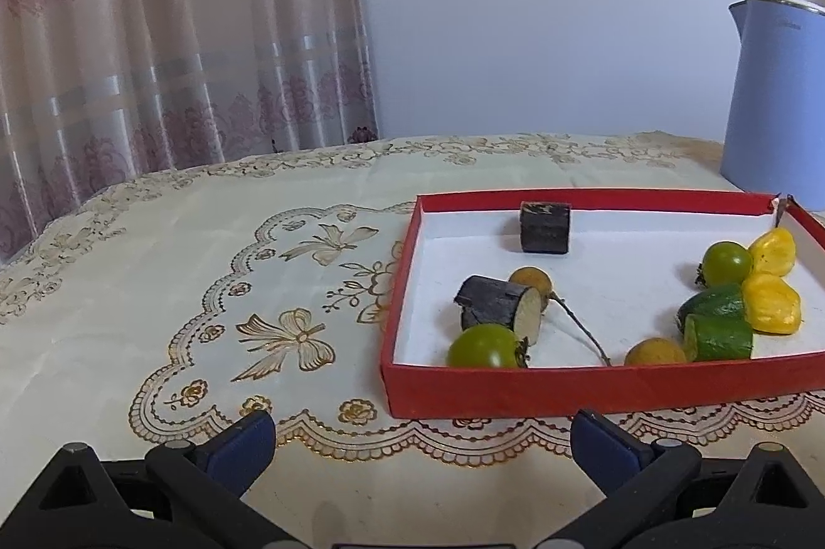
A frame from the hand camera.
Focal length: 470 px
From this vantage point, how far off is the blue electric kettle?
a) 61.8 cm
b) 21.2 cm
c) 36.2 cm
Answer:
c) 36.2 cm
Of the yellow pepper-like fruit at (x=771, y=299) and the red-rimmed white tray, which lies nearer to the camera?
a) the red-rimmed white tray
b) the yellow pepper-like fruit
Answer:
b) the yellow pepper-like fruit
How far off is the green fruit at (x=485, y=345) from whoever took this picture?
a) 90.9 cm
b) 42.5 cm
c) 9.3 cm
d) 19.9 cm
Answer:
d) 19.9 cm
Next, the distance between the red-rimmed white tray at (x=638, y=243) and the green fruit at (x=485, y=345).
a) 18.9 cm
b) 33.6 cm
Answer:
a) 18.9 cm
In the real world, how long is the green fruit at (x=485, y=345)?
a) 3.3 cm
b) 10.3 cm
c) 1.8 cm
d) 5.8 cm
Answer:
a) 3.3 cm
